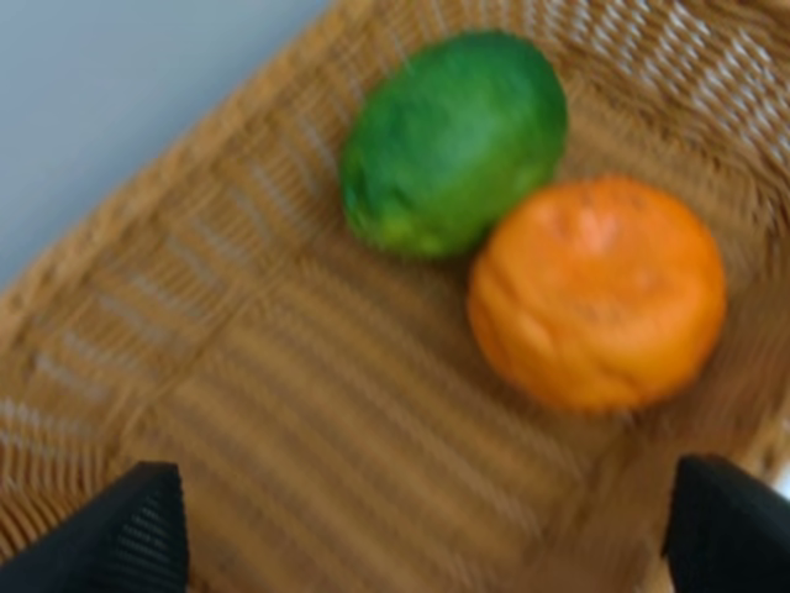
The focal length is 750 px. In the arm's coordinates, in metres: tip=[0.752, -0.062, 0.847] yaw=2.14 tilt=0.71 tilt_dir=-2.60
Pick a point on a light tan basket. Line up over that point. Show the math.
Light tan basket: pixel (307, 408)
Going straight down, the gripper lands at: (401, 511)
Offset right in the image ≈ -0.030 m
Offset up in the image ≈ 0.033 m
Image right, in the arm's axes = (cos(yaw), sin(yaw)) = (cos(2.14), sin(2.14)) = (-0.539, 0.842)
Image up, in the arm's axes = (-sin(yaw), cos(yaw)) = (-0.842, -0.539)
Move = offset right × image right + offset up × image up = -0.030 × (-0.539, 0.842) + 0.033 × (-0.842, -0.539) = (-0.012, -0.043) m
Goal = tip + move = (0.752, -0.062) + (-0.012, -0.043) = (0.740, -0.105) m
Length of the move = √((-0.012)² + (-0.043)²) = 0.045 m
Already lined up (within 0.02 m)? 0.045 ≥ 0.02, so no
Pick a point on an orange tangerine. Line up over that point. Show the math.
Orange tangerine: pixel (598, 292)
Going straight down, the gripper lands at: (401, 511)
Offset right in the image ≈ 0.052 m
Offset up in the image ≈ 0.055 m
Image right, in the arm's axes = (cos(yaw), sin(yaw)) = (cos(2.14), sin(2.14)) = (-0.539, 0.842)
Image up, in the arm's axes = (-sin(yaw), cos(yaw)) = (-0.842, -0.539)
Move = offset right × image right + offset up × image up = 0.052 × (-0.539, 0.842) + 0.055 × (-0.842, -0.539) = (-0.074, 0.014) m
Goal = tip + move = (0.752, -0.062) + (-0.074, 0.014) = (0.678, -0.048) m
Length of the move = √((-0.074)² + 0.014²) = 0.075 m
Already lined up (within 0.02 m)? 0.075 ≥ 0.02, so no
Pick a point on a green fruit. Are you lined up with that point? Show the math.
Green fruit: pixel (452, 142)
Going straight down, the gripper lands at: (401, 511)
Offset right in the image ≈ 0.014 m
Offset up in the image ≈ 0.098 m
Image right, in the arm's axes = (cos(yaw), sin(yaw)) = (cos(2.14), sin(2.14)) = (-0.539, 0.842)
Image up, in the arm's axes = (-sin(yaw), cos(yaw)) = (-0.842, -0.539)
Move = offset right × image right + offset up × image up = 0.014 × (-0.539, 0.842) + 0.098 × (-0.842, -0.539) = (-0.090, -0.041) m
Goal = tip + move = (0.752, -0.062) + (-0.090, -0.041) = (0.662, -0.103) m
Length of the move = √((-0.090)² + (-0.041)²) = 0.099 m
Lined up (within 0.02 m)? 0.099 ≥ 0.02, so no
